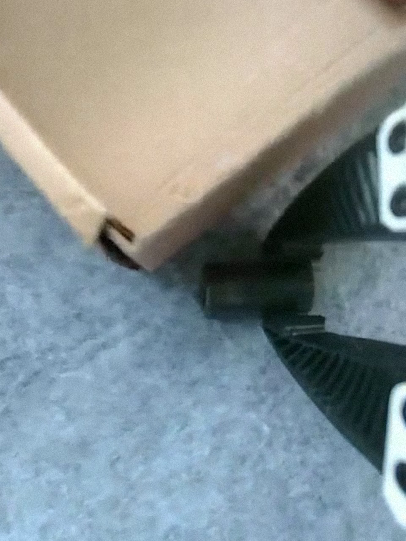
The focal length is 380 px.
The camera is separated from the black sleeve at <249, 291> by 11.2 cm.
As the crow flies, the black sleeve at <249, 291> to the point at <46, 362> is 7.0 cm.
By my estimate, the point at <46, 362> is 12.5 cm from the camera.
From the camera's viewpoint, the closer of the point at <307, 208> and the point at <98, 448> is the point at <307, 208>.
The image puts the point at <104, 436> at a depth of 12.4 cm.
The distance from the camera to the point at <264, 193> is 13.1 cm.
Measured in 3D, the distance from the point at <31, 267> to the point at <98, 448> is 6.3 cm.
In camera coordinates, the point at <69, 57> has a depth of 11.4 cm.
